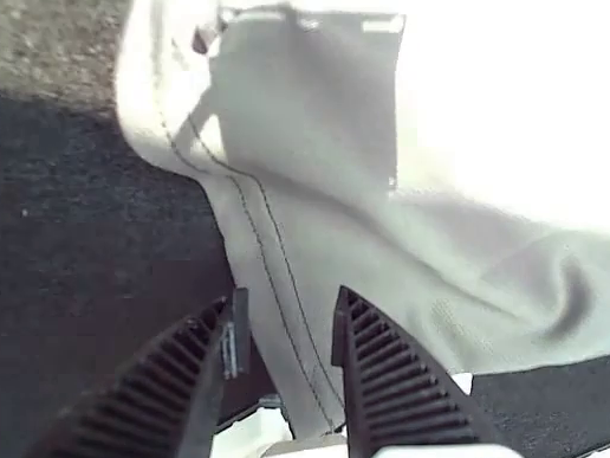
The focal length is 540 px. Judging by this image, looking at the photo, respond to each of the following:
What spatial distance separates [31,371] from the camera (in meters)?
0.19

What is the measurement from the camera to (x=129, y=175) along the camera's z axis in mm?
138

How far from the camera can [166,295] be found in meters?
0.17

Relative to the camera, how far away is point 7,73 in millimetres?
118

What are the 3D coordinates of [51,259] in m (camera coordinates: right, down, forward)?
(-0.073, 0.009, 0.153)

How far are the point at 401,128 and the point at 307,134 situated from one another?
0.03 metres

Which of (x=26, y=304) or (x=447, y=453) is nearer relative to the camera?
(x=447, y=453)

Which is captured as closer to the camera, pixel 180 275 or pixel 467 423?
pixel 467 423

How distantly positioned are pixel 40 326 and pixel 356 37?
0.428ft

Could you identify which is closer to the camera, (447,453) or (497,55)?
(447,453)

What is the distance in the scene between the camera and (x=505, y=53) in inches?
5.25

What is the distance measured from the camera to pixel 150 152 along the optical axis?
133 millimetres

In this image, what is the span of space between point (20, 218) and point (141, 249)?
0.106 ft

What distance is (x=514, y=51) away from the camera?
13.3cm

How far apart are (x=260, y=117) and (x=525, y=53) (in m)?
0.07

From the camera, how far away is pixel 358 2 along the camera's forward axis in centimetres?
12.2

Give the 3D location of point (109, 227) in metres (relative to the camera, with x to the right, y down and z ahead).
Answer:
(-0.054, 0.000, 0.148)

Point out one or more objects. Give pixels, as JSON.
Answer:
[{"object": "stitched hem", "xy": [281, 314]}]
